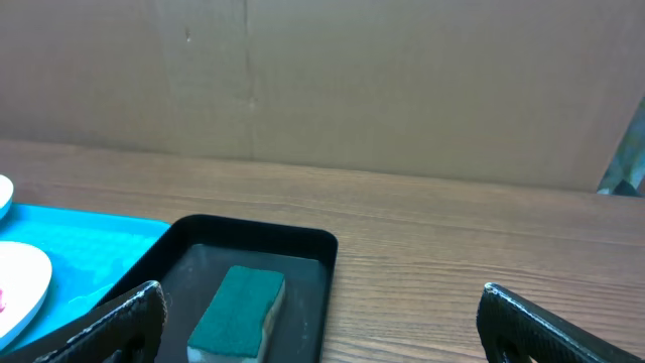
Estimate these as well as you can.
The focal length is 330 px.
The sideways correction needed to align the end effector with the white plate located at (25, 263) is 30.9cm to the left.
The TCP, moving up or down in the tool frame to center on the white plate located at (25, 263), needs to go 14.9cm down.
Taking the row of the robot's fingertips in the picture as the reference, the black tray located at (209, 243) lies above it.
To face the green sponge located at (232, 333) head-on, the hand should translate 6.9cm to the left and 14.4cm down.
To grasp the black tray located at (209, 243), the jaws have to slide left.
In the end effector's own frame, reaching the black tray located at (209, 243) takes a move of 13.5cm to the left, 16.2cm down and 25.4cm forward.
